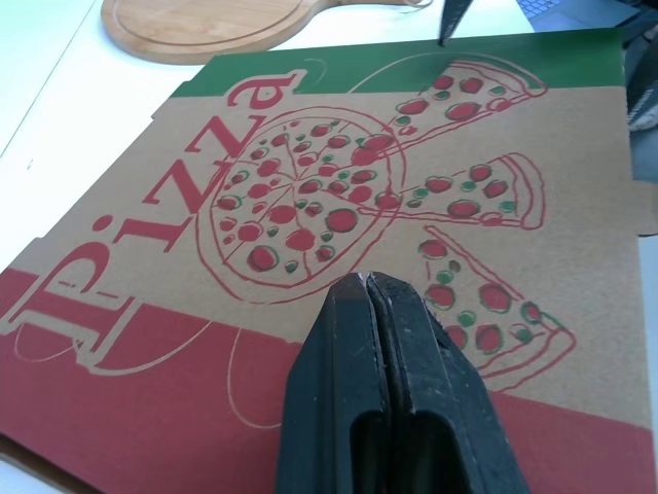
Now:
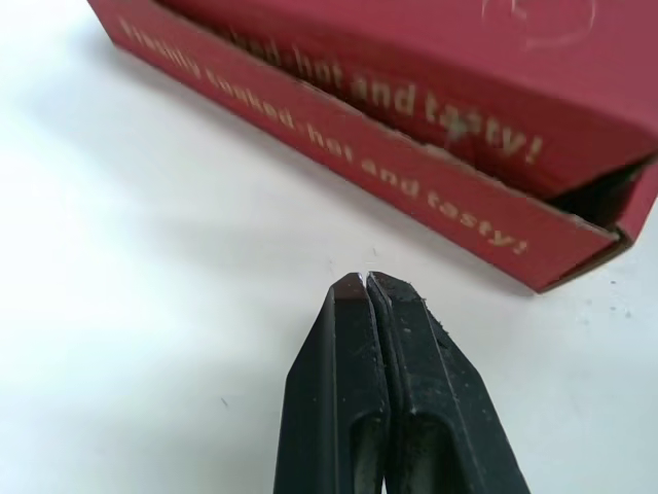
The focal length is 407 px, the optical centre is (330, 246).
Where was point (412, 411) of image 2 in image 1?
on the gripper
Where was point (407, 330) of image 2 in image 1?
on the gripper
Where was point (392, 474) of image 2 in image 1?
on the gripper
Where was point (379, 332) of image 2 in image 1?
on the gripper
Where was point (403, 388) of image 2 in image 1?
on the gripper
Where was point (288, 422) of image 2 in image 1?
on the gripper
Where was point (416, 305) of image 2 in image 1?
on the gripper
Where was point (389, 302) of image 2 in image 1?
on the gripper
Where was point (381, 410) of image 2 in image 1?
on the gripper
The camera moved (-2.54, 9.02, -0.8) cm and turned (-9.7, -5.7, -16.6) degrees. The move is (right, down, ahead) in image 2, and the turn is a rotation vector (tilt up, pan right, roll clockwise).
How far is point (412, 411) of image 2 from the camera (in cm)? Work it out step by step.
Match in image 1: it moves with the camera, so can't triangulate
Estimated depth ≈ 5.6 cm
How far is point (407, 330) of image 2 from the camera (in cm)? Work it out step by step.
Match in image 1: it moves with the camera, so can't triangulate
Estimated depth ≈ 6.8 cm
